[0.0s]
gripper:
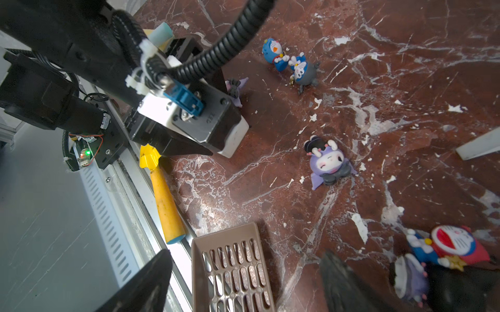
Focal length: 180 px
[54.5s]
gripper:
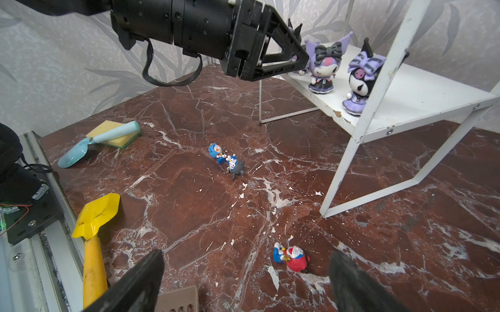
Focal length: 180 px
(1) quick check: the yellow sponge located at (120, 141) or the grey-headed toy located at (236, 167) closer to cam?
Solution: grey-headed toy
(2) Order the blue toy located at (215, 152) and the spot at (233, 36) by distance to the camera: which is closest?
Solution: spot at (233, 36)
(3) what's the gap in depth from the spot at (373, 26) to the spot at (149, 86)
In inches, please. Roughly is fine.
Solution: 11
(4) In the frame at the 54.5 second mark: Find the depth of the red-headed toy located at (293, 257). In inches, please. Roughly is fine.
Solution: 9
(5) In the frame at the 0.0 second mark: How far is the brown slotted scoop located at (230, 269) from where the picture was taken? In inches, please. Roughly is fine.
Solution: 8
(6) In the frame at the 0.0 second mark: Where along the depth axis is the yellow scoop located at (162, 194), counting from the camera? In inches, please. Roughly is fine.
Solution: 10
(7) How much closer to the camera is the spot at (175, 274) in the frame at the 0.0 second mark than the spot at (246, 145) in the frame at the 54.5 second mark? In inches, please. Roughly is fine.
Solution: 8
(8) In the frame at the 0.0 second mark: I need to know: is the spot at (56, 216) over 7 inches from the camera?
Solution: Yes.
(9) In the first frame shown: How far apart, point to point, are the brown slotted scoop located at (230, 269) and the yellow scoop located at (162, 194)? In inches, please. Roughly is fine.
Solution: 5
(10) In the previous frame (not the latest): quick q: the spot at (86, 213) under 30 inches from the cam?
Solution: Yes.
